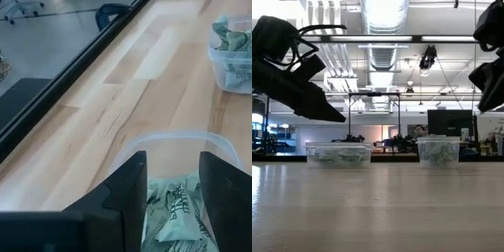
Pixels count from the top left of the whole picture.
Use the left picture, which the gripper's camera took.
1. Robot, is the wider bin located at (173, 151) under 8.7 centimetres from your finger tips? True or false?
False.
